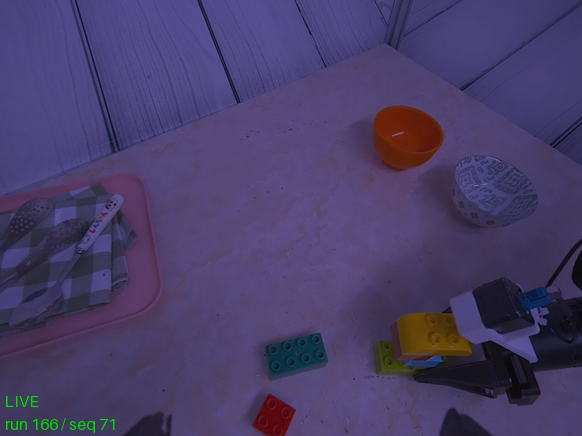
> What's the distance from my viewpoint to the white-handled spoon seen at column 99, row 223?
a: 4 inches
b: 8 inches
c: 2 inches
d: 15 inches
d: 15 inches
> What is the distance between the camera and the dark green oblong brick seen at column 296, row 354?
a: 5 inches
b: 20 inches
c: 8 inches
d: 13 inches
d: 13 inches
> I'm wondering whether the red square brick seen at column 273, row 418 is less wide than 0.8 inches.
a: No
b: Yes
a: No
